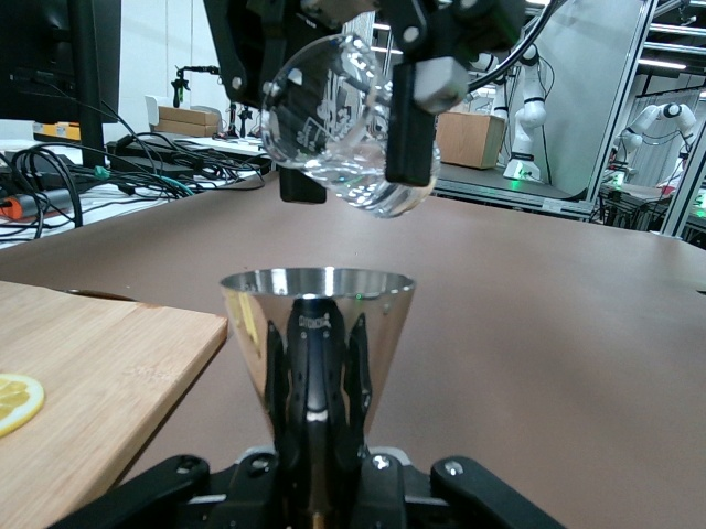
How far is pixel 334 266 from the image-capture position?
0.559 meters

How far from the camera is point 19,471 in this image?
0.614 feet

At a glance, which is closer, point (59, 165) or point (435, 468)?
point (435, 468)

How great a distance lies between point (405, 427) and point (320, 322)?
20.4 centimetres

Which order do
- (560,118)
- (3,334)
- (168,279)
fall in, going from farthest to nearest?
(560,118) → (168,279) → (3,334)

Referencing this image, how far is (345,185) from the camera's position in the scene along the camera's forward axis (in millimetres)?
239

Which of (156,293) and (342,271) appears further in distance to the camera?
(156,293)

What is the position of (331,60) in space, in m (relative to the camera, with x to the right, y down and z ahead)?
(-0.013, -0.106, 0.215)

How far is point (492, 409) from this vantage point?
0.309 m

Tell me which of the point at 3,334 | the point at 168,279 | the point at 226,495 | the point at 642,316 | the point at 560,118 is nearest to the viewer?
the point at 226,495

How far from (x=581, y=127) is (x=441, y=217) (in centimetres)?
144.3

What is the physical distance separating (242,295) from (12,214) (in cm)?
64.2

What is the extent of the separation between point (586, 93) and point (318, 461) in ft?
7.809

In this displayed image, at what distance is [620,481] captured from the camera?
25.8cm

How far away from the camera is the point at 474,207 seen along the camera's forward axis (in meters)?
1.230

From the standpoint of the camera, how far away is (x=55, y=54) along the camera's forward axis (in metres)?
0.802

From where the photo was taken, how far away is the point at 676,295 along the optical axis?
2.161 feet

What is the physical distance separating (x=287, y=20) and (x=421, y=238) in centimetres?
57.3

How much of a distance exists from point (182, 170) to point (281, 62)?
0.822m

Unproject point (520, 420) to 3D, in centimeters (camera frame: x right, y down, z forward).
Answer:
(11.5, 10.7, 30.1)

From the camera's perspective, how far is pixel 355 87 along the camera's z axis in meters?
0.216

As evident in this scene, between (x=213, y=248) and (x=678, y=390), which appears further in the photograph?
(x=213, y=248)

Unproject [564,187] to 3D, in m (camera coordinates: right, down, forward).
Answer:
(1.007, -0.397, 2.067)
